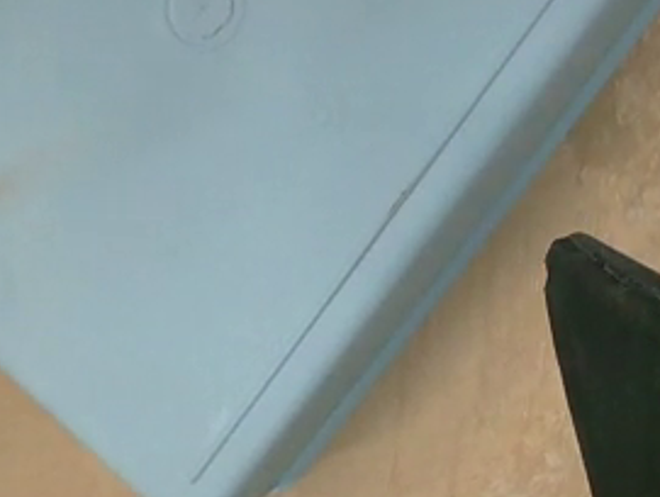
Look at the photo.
need distance point (622, 320) to point (74, 349)
Use metres. Number only. 0.213
Could you estimate how far point (622, 320) is from the camera (metres)? Number only. 0.123
Compare point (563, 461) with point (417, 271): which one is closer to the camera? point (417, 271)
Distance of point (74, 349) from the lens (metres)? Number only. 0.300
